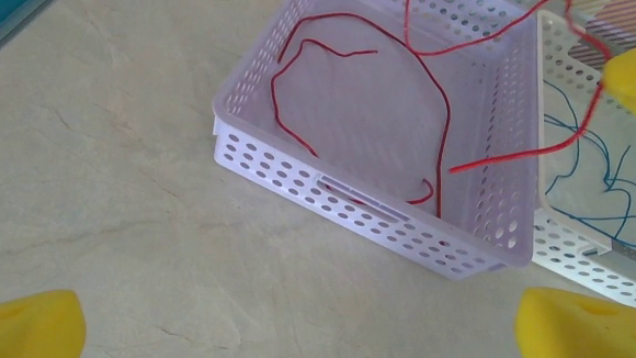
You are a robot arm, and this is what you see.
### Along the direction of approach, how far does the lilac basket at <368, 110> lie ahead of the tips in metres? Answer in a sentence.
The gripper's remaining advance to be level with the lilac basket at <368, 110> is 0.35 metres.

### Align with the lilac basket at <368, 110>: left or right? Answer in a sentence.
For alignment with the lilac basket at <368, 110>, the direction of travel is right.

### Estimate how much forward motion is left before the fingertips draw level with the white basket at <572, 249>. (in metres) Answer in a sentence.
The forward offset of the white basket at <572, 249> from the gripper's fingertips along the gripper's axis is 0.22 metres.

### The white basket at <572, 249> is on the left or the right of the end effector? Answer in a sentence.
Aligning the TCP with the white basket at <572, 249> requires a shift to the right.

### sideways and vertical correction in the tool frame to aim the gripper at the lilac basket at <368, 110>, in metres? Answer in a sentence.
Aligning the claw with the lilac basket at <368, 110> in gripper coordinates takes 0.08 metres right and 0.09 metres down.

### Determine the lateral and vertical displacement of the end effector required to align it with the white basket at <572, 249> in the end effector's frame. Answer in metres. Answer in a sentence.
Aligning the claw with the white basket at <572, 249> in the gripper's own frame takes 0.23 metres right and 0.16 metres down.

